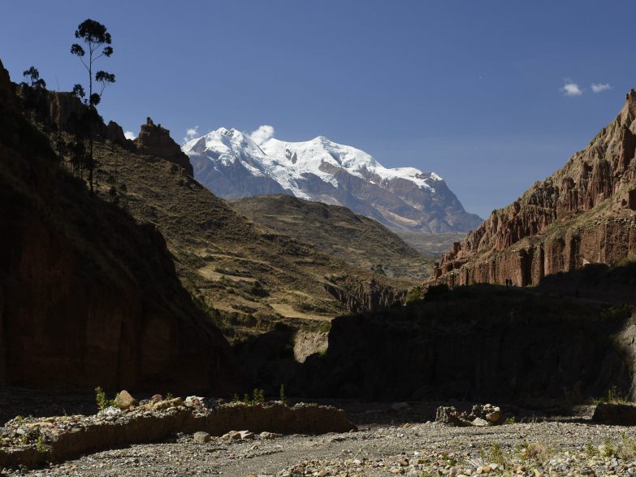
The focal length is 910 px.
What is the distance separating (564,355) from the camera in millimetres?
47791

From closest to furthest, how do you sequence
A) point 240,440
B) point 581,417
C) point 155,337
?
point 240,440
point 581,417
point 155,337

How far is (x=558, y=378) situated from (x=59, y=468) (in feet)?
112

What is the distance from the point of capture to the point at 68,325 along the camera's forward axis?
118 ft

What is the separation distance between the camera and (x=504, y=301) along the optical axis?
64.7 metres

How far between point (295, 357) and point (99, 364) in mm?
40150

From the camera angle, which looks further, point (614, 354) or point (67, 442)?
point (614, 354)

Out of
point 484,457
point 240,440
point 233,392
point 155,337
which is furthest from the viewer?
point 233,392

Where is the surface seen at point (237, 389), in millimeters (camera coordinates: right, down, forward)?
(-4542, 8536, 51224)

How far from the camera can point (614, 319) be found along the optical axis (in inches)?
1891

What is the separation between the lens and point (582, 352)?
46938 millimetres

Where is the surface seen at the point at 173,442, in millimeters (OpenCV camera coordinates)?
(-3353, 4729, 21049)

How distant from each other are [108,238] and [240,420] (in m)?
24.7

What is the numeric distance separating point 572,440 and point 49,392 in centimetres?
1886

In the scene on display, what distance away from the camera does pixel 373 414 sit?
3719 centimetres

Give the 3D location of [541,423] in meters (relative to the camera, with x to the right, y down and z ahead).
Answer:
(6.43, 5.33, 25.98)

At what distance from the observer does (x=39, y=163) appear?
41.1 meters

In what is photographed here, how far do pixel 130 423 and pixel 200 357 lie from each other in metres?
25.1

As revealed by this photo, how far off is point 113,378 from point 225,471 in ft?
72.3

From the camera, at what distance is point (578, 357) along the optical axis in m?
46.9

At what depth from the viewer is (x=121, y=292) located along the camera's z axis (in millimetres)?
39717

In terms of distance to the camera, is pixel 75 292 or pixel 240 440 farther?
pixel 75 292

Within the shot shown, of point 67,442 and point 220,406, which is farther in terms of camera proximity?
point 220,406
